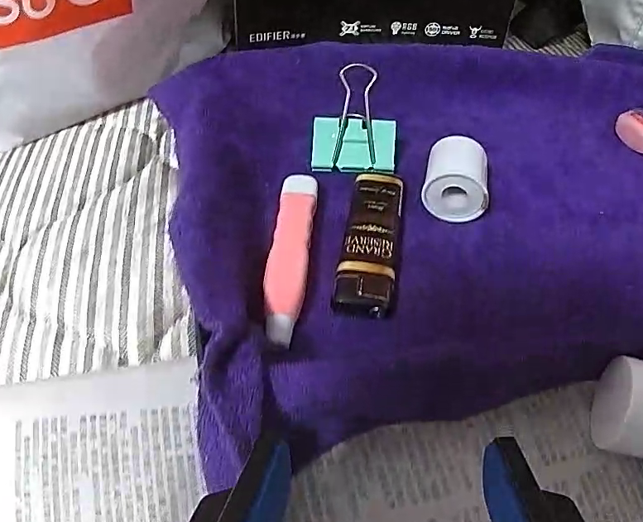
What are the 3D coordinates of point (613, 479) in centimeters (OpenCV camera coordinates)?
(10.9, 8.1, 15.5)

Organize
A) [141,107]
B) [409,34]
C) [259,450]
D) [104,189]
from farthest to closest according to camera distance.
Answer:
[409,34] > [141,107] > [104,189] > [259,450]

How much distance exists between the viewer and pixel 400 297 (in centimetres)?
20.4

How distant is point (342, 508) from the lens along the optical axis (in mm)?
153

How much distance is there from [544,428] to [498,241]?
91 millimetres

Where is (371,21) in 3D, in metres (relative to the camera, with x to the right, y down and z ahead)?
(0.031, -0.177, 0.342)

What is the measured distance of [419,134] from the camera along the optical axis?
0.912 ft

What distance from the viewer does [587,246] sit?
0.740 ft

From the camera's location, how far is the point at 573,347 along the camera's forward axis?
0.504 feet

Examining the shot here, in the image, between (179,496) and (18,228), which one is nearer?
(179,496)

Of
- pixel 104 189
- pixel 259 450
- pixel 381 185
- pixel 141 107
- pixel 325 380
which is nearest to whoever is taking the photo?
pixel 259 450

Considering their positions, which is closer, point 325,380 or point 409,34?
point 325,380

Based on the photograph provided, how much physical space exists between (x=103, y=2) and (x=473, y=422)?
0.265m

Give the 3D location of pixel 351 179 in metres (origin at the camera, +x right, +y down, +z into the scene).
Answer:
(0.014, -0.041, 0.251)

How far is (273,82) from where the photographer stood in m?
0.274

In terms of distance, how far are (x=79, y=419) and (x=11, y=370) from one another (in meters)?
0.048

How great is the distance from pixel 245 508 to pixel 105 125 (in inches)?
10.95

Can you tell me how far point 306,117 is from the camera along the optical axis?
0.912 ft

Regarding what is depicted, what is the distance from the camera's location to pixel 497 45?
0.370 metres

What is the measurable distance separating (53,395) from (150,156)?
0.488ft

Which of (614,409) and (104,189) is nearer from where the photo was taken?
(614,409)

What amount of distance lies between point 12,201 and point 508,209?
272mm

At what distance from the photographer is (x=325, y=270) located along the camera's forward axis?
21.3 centimetres
